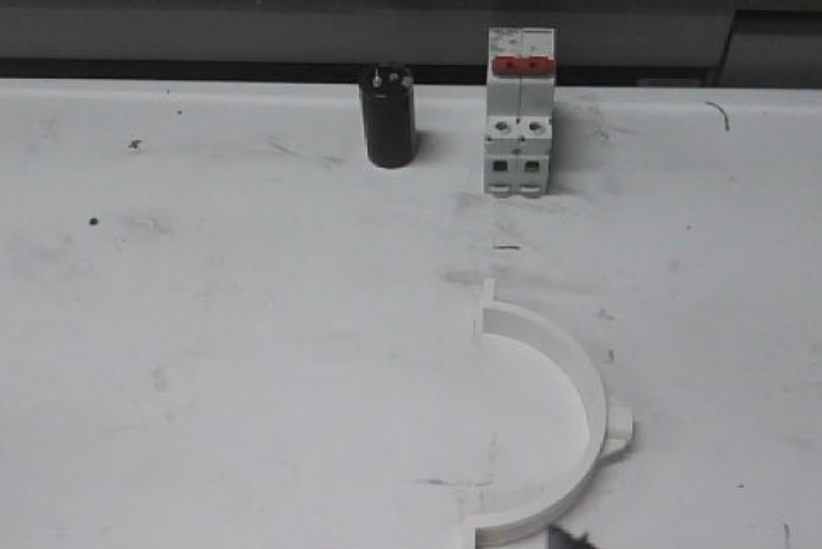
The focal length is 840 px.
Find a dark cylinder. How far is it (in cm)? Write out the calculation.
Location: (383, 84)
Endpoints: (385, 63), (390, 166)
Apparent size = √((390 − 385)² + (166 − 63)²) = 103 px
True size ≈ 5.6 cm
Depth = focal length × true size / apparent size = 840 × 5.6 / 103 = 45.7 cm
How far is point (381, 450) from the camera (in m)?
0.392
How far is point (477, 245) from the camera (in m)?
0.461
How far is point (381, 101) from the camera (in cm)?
45.5
